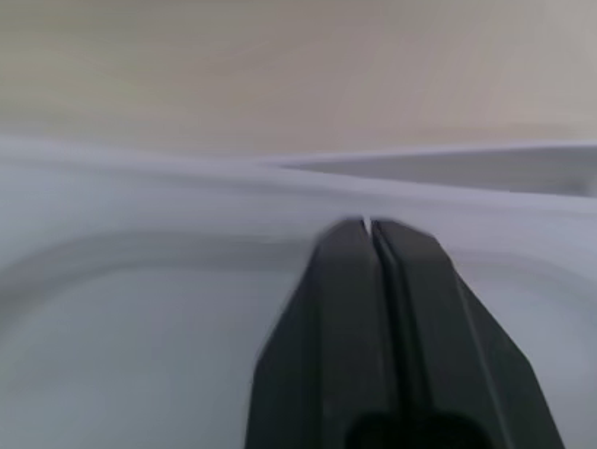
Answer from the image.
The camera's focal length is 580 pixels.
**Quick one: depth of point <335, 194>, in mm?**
108 millimeters

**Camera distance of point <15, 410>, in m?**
0.09 meters

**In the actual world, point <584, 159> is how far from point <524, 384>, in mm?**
99 millimeters

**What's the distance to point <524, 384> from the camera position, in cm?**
6 centimeters

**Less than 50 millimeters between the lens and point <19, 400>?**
no

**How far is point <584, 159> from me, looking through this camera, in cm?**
14 centimeters

